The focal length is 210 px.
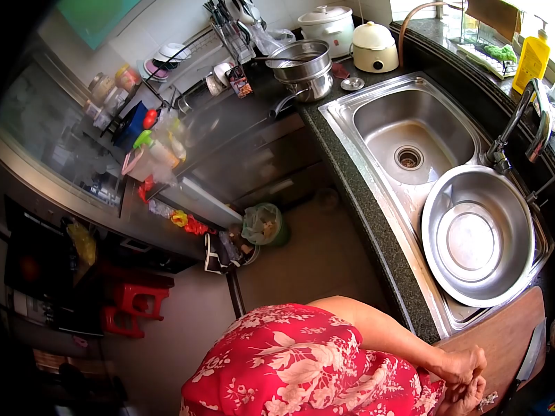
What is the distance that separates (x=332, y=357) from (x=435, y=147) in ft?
2.558

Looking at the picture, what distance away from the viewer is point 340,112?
62.1cm

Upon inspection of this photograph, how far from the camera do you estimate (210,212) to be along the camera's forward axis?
1444 mm

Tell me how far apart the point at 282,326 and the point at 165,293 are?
1.960 metres

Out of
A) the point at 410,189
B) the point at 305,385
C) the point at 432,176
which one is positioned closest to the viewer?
the point at 305,385

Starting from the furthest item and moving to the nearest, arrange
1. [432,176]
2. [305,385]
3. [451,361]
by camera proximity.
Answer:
[432,176]
[451,361]
[305,385]

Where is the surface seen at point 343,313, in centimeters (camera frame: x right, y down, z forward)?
(8.5, 14.2, 25.0)

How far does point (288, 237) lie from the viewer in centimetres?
135.2

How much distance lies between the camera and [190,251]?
46.45 inches

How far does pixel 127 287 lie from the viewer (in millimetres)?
1377

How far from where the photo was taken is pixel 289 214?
1390 mm

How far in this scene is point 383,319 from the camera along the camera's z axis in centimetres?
25.8

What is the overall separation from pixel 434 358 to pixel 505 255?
40.0 centimetres

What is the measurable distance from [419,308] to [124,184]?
123.2 cm

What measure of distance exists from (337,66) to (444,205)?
0.642 meters

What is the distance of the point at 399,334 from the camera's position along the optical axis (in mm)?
237

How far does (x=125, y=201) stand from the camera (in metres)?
0.837

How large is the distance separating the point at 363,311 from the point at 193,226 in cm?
117.4

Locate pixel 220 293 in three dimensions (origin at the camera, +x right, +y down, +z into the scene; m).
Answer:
(-0.444, 0.625, 1.463)

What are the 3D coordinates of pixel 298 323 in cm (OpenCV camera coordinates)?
(1.7, 11.1, 18.3)

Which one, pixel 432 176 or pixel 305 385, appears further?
pixel 432 176

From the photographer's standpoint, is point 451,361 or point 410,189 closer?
point 451,361

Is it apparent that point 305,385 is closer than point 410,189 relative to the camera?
Yes
